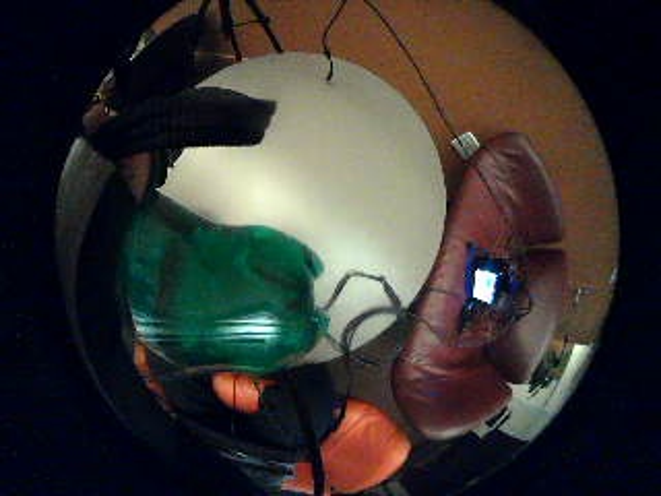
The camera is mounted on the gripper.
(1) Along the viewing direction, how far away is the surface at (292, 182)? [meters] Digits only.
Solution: 0.289
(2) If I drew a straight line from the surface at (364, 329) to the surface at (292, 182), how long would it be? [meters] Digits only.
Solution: 0.346
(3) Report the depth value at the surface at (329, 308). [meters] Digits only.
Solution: 0.302
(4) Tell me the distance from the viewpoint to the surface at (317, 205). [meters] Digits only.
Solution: 0.298
